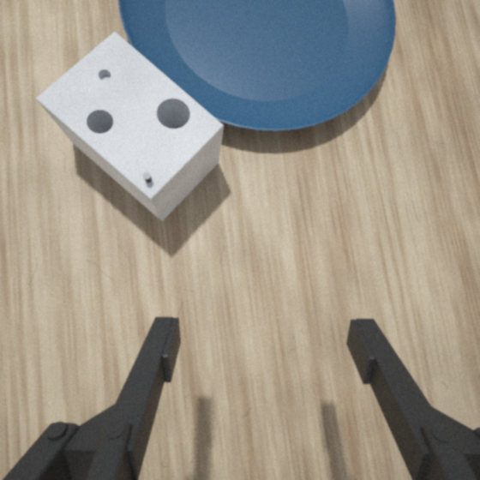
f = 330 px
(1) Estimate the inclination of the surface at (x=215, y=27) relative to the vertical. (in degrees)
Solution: 90
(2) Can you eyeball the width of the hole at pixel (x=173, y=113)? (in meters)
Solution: 0.020
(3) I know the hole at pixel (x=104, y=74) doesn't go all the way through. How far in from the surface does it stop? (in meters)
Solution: 0.005
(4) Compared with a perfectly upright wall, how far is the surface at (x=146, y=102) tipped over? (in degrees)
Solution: 90
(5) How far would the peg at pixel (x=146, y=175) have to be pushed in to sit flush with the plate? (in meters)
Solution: 0.007
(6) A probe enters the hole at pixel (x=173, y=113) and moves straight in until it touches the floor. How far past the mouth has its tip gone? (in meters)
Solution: 0.032
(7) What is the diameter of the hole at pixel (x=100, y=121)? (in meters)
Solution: 0.015
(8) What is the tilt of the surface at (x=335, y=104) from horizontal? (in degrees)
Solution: 27
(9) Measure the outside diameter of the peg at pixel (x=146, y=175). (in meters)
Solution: 0.004
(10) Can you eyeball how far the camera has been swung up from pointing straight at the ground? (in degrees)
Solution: 12
